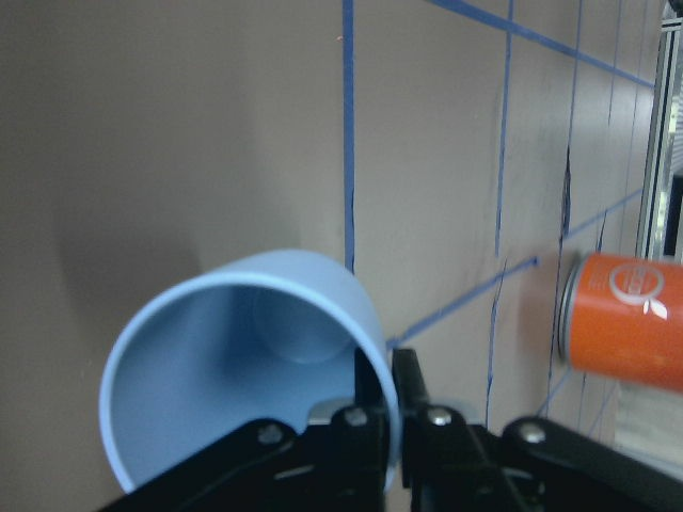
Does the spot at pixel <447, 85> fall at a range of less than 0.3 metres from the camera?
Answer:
nope
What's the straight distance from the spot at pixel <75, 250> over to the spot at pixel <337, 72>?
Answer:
The segment joining the spot at pixel <75, 250> and the spot at pixel <337, 72> has a length of 0.167 metres.
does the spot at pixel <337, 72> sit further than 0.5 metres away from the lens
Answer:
nope
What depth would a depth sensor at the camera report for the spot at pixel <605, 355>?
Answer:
The camera is separated from the spot at pixel <605, 355> by 0.700 metres.
